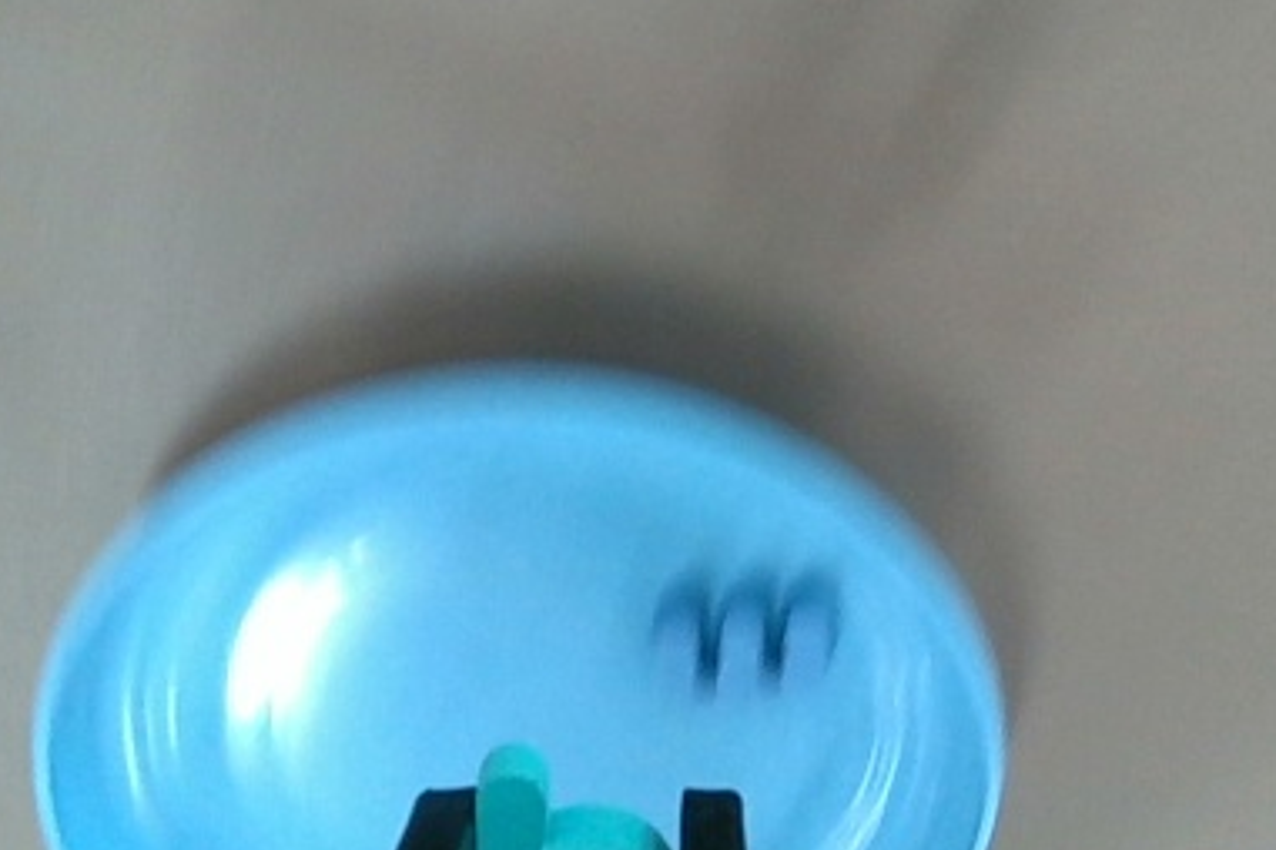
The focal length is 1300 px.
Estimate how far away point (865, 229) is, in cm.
24.1
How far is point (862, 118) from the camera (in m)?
0.232
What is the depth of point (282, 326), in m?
0.244
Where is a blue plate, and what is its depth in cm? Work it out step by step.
Pixel: (594, 567)
Edges: (40, 705), (990, 656)
Span in pixels = √((990 − 40)² + (705 − 656)²) = 951 px
True span ≈ 18.8 cm
Depth = focal length × true span / span in pixels = 1300 × 18.8 / 951 = 25.7 cm
